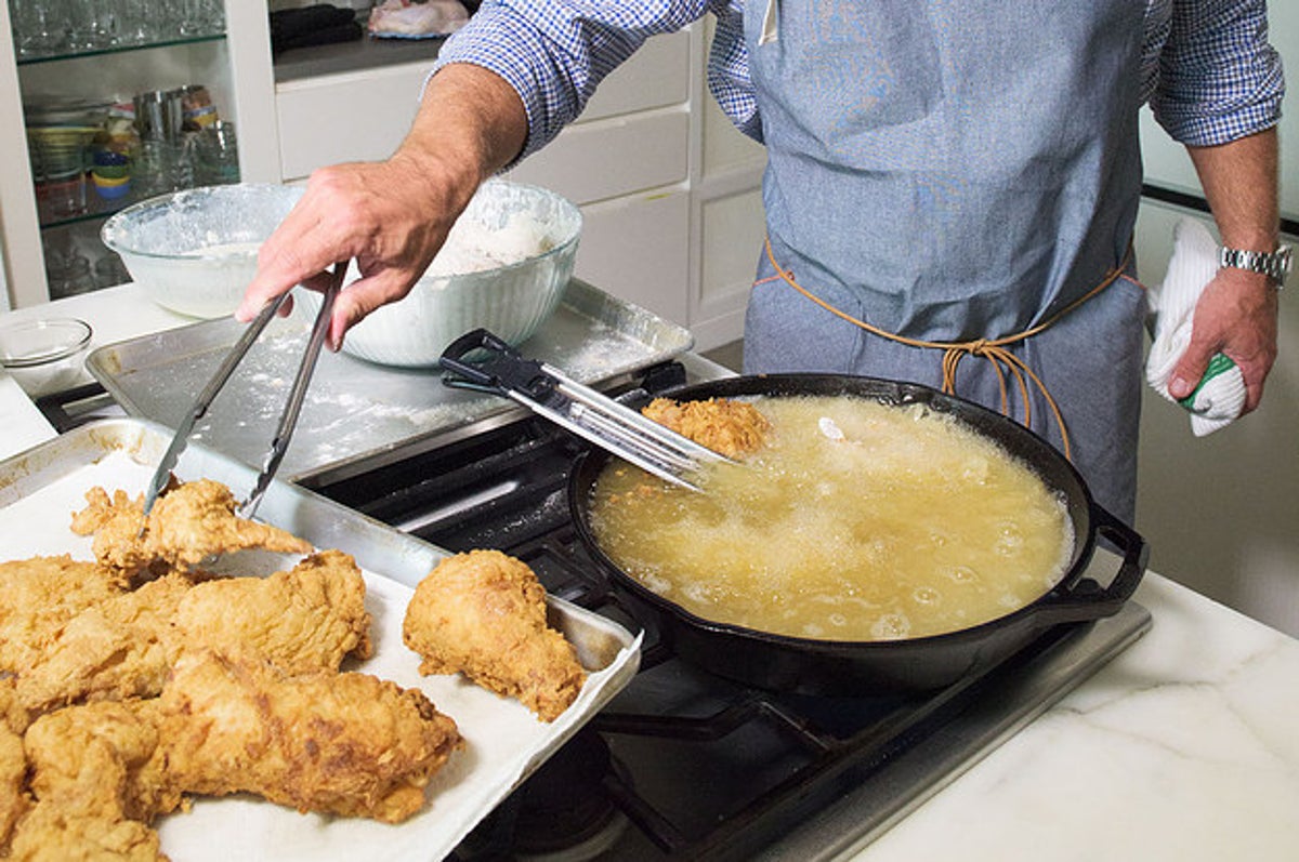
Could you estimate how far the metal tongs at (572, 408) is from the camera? 132.9 cm
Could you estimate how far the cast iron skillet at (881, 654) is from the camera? 101.9 cm
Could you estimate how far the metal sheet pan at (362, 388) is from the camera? 149.2 cm
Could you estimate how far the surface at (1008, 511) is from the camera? 121.6 cm
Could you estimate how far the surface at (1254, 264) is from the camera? 167.9 cm
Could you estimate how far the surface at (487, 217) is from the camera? 166.7 cm
